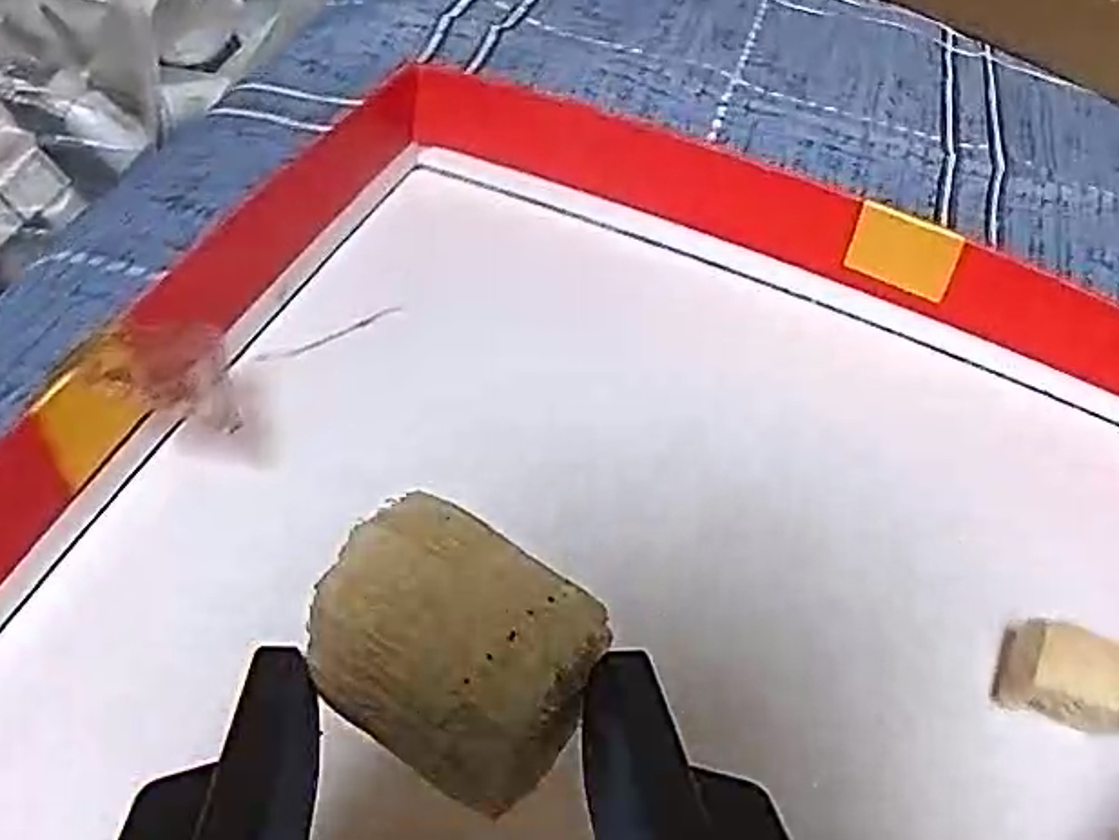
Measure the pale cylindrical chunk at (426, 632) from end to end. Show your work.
Real span ≈ 3.0 cm
Edge pixels: (328, 567), (574, 731)
Span in pixels = √((574 − 328)² + (731 − 567)²) = 296 px
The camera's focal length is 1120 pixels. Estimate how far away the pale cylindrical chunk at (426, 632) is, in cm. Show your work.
Depth = focal length × real span ÷ span in pixels = 1120 × 3.0 ÷ 296 = 11.4 cm
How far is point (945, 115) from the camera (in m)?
0.32
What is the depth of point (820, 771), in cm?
16.9
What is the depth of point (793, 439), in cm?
21.8
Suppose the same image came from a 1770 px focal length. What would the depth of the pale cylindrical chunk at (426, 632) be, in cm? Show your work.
Depth = focal length × real span ÷ span in pixels = 1770 × 3.0 ÷ 296 = 17.9 cm
